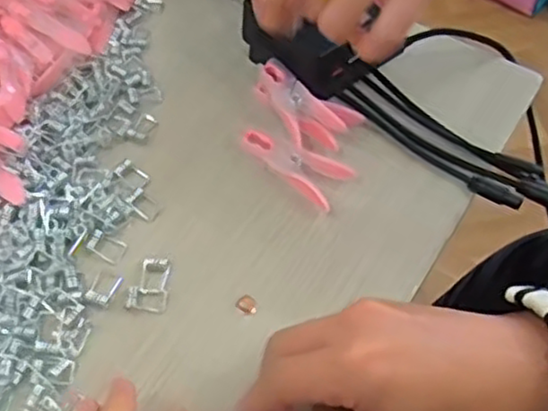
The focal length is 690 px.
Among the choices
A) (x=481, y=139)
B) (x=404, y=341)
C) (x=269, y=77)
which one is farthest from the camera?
(x=481, y=139)

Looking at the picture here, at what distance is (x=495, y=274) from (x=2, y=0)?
0.465m

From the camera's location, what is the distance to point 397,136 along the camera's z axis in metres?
0.464

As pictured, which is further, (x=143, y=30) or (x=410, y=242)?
(x=143, y=30)

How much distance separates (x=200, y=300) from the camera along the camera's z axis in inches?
15.56

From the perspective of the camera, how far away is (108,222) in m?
0.414

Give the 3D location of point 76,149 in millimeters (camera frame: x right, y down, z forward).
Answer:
(-129, -36, 442)

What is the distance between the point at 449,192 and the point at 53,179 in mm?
249

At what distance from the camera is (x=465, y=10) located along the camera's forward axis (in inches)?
61.15

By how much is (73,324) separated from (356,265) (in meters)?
0.167

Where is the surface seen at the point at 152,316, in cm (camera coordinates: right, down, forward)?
(-6.9, 6.2, 38.7)

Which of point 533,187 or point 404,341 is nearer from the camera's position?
point 404,341

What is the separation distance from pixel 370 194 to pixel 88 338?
0.194 meters

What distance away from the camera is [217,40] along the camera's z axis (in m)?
0.499

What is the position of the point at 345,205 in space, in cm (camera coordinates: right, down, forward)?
(4.5, 0.0, 43.7)

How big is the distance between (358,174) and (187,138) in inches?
4.51

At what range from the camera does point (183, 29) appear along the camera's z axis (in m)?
0.513

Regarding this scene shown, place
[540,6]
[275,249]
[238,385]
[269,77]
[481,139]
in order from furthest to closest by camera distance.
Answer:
[540,6] > [481,139] > [269,77] > [275,249] > [238,385]

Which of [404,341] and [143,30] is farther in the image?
[143,30]

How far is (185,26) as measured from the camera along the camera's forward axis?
514mm

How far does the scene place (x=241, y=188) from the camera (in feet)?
1.427

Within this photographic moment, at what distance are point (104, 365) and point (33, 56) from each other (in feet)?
0.746

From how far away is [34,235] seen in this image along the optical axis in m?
0.395
